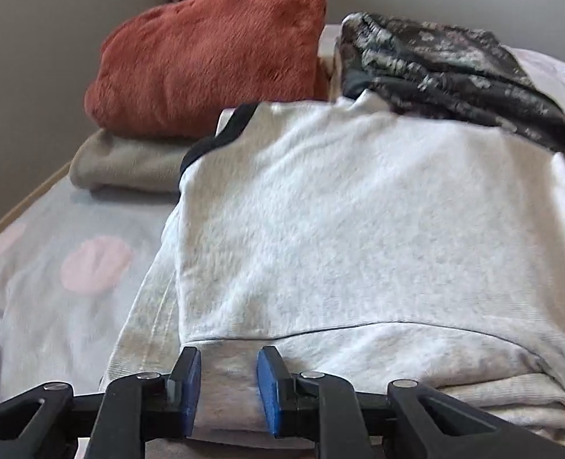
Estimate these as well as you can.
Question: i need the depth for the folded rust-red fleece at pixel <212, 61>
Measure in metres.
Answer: 0.372m

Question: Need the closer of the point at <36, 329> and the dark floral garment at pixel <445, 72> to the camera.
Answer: the point at <36, 329>

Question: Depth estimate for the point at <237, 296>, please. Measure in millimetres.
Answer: 170mm

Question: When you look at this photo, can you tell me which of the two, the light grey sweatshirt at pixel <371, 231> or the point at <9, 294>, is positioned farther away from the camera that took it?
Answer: the point at <9, 294>

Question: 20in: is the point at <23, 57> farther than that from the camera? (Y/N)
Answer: Y

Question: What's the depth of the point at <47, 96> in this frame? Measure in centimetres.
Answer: 121.8cm

